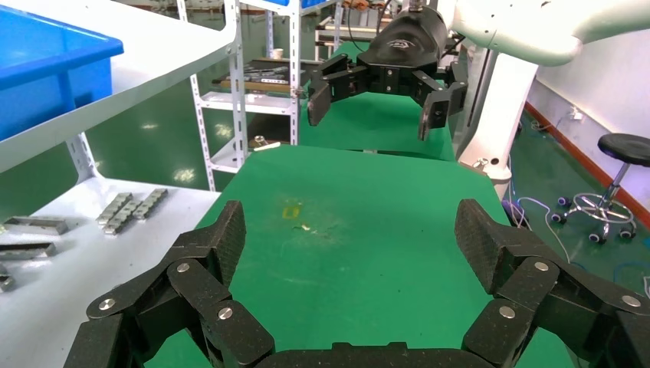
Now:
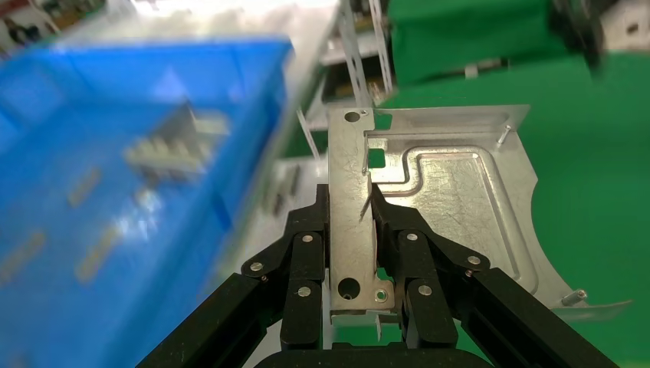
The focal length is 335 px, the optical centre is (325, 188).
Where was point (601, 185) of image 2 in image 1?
[376, 255]
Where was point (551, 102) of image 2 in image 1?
[370, 184]
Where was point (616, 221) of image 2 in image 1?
[375, 285]
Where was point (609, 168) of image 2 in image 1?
[388, 242]
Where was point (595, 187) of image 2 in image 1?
[372, 255]
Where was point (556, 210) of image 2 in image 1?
[335, 269]
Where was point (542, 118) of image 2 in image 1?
[358, 194]
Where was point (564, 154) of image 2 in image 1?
[361, 225]
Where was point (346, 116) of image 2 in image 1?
moved
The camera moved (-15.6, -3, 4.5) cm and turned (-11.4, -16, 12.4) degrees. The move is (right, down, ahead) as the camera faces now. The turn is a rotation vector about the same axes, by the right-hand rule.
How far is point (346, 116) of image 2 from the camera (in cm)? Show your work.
In image 1: it moved, so can't triangulate
Estimated depth ≈ 18.6 cm
